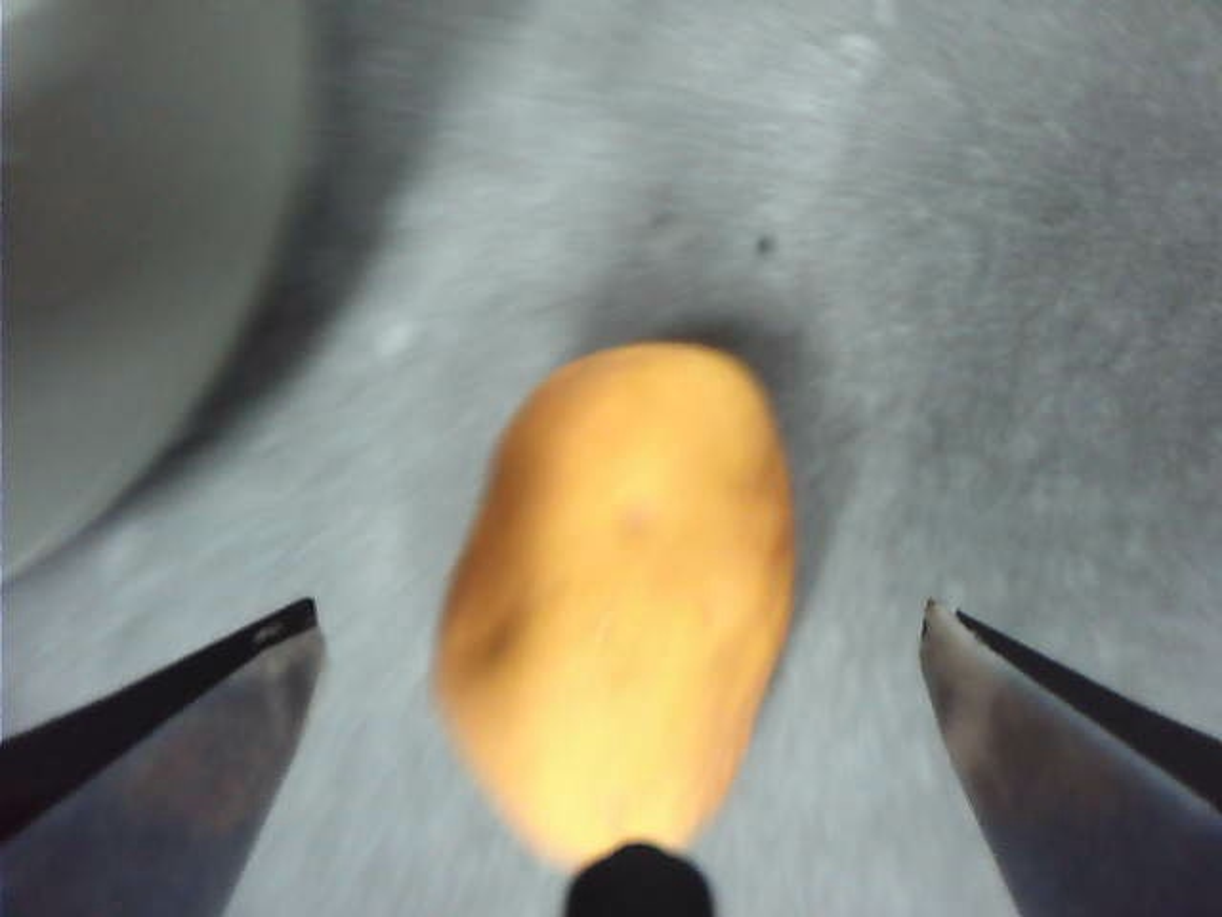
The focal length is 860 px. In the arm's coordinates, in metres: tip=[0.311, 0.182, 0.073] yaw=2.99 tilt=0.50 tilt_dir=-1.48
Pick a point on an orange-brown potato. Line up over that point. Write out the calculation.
Orange-brown potato: at (621, 583)
Spot straight below the gripper: (625, 622)
Gap right in the image ≈ 0.000 m
Gap up in the image ≈ 0.006 m
Image right, in the arm's axes = (cos(yaw), sin(yaw)) = (cos(2.99), sin(2.99)) = (-0.989, 0.151)
Image up, in the arm's axes = (-sin(yaw), cos(yaw)) = (-0.151, -0.989)
Move = gap right * image right + gap up * image up = 0.000 * (-0.989, 0.151) + 0.006 * (-0.151, -0.989) = (-0.001, -0.006) m
Goal = tip + move = (0.311, 0.182) + (-0.001, -0.006) = (0.310, 0.176) m
Length of the move = sqrt((-0.001)^2 + (-0.006)^2) = 0.006 m
Lined up already (within 0.02 m)? 0.006 < 0.02, so yes
